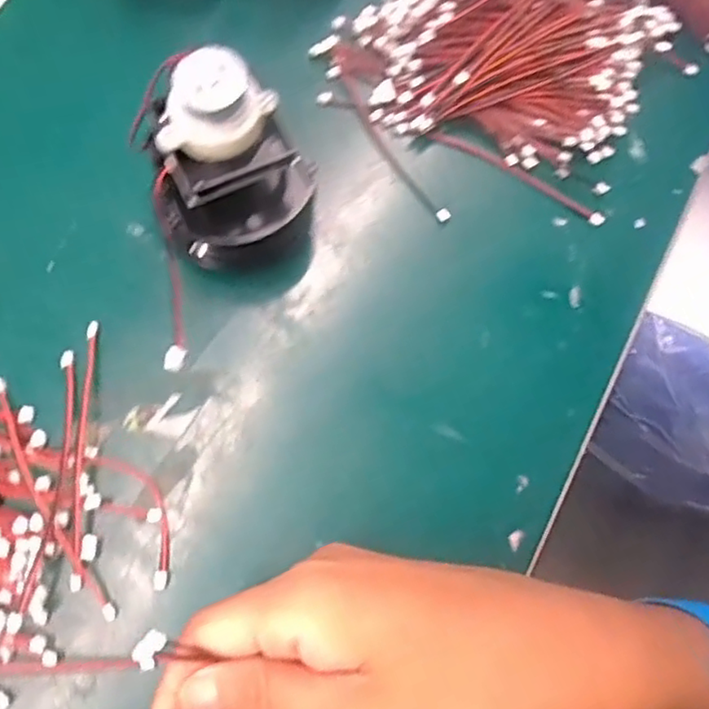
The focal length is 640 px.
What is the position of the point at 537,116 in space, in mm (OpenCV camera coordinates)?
(87, -113, 302)

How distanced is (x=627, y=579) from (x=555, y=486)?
679mm

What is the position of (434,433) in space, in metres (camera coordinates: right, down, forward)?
(0.035, 0.034, 0.277)

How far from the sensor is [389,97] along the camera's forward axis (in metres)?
0.304

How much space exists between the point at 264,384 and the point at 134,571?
3.62 inches

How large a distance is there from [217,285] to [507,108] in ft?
0.532

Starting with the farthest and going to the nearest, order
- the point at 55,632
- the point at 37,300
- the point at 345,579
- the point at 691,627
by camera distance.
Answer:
the point at 37,300 → the point at 55,632 → the point at 691,627 → the point at 345,579

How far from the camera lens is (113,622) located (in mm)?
249

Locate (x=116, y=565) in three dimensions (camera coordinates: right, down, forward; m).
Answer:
(-0.094, 0.084, 0.253)

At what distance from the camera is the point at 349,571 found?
0.649ft

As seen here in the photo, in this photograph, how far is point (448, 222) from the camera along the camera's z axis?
0.298 m

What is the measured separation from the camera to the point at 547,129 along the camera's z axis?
0.994ft

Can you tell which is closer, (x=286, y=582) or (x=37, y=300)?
(x=286, y=582)

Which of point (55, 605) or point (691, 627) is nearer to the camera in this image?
point (691, 627)

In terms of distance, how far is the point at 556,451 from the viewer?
0.901 feet

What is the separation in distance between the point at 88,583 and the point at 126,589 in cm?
1.5

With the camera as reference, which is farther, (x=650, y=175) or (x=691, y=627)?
(x=650, y=175)

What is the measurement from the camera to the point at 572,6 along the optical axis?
304mm

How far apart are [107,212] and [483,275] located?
17.4 cm

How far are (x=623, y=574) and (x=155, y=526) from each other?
2.497ft

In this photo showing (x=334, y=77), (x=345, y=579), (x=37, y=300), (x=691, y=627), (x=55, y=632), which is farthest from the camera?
(x=334, y=77)

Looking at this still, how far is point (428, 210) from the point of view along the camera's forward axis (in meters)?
0.301

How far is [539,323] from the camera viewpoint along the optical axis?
0.291m
